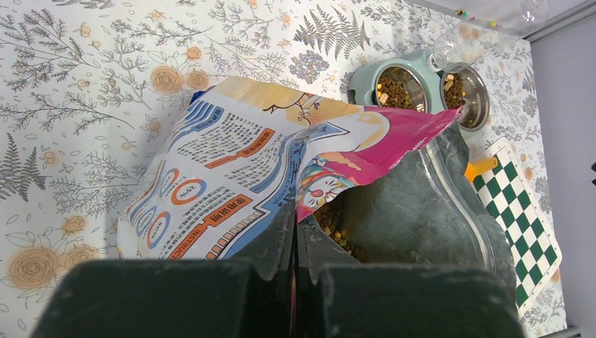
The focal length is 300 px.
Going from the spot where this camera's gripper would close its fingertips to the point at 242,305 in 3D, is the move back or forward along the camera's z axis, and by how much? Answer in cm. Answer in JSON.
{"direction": "back", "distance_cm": 11.6}

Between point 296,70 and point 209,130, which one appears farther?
point 296,70

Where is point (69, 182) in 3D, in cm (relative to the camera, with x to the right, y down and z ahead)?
(-26.7, 1.2, 34.7)

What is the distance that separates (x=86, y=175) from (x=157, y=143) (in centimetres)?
8.7

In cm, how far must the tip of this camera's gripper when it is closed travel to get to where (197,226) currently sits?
6.4

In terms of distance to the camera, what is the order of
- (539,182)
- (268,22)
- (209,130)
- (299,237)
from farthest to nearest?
(539,182)
(268,22)
(209,130)
(299,237)

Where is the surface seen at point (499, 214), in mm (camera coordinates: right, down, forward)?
(428, 90, 642)

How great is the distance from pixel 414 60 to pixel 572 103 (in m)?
0.489

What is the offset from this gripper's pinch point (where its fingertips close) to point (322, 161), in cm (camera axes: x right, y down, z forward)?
(1.4, -2.4, 0.3)

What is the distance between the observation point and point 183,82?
41.4cm

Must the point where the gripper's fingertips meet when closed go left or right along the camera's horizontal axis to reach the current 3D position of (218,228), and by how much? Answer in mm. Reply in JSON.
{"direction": "left", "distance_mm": 43}

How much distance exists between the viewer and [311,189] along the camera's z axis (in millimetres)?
139

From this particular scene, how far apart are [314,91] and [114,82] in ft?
0.937

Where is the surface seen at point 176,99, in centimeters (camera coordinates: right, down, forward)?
(-16.6, -9.8, 40.7)

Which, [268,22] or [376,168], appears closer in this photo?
[376,168]

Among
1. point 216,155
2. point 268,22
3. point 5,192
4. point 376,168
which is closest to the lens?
point 376,168

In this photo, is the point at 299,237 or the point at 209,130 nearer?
the point at 299,237

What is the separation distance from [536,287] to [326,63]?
666mm

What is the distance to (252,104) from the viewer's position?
0.256 m

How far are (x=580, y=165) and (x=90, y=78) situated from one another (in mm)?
976

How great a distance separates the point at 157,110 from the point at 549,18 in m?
0.922

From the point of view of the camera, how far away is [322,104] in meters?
0.219

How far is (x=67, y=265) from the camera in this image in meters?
0.337

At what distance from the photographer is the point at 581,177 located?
694 mm

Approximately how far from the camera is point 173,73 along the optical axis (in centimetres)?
41.0

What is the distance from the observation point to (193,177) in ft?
0.695

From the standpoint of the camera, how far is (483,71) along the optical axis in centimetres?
68.6
